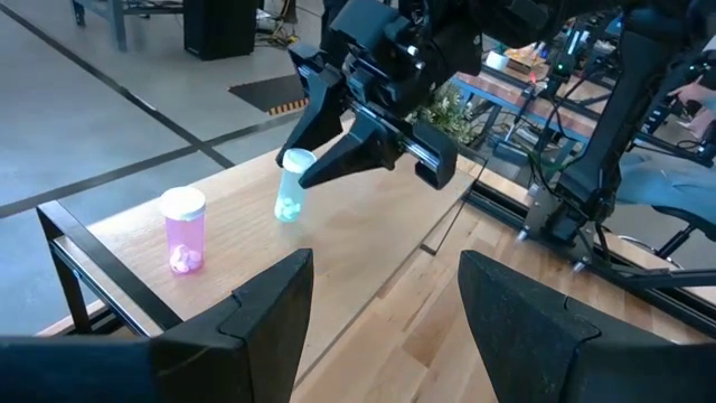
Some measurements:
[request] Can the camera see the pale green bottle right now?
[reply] yes
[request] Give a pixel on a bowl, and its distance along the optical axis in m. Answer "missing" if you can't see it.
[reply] missing
